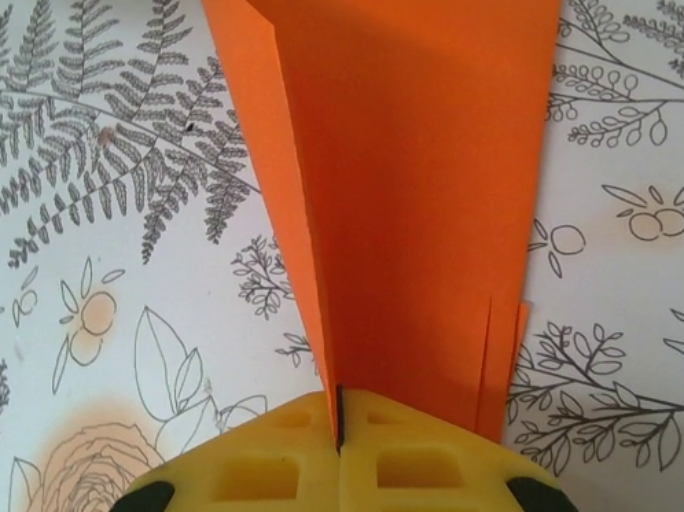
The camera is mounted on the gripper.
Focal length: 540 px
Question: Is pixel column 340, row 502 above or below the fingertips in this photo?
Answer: Below.

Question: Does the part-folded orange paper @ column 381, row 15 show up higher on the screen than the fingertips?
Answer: Yes.

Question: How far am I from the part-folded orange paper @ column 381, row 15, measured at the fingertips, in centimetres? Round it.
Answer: Approximately 8 cm.

